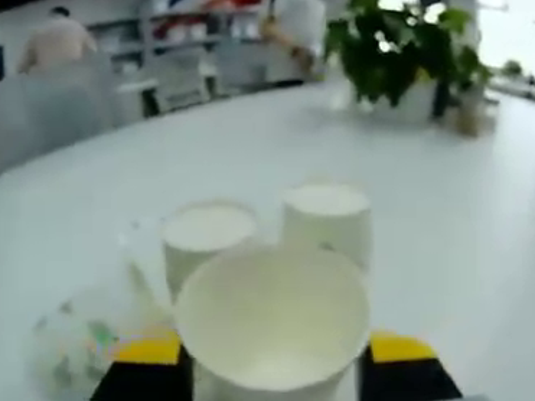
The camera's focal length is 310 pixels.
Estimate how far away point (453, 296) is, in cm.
19.4
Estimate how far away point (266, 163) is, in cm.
45.4
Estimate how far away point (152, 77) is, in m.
2.448
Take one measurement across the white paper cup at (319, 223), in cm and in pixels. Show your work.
Actual span ~ 5.1 cm
Endpoints: (283, 221), (371, 227)
Span in pixels = sqrt((371 - 283)**2 + (227 - 221)**2) = 88 px
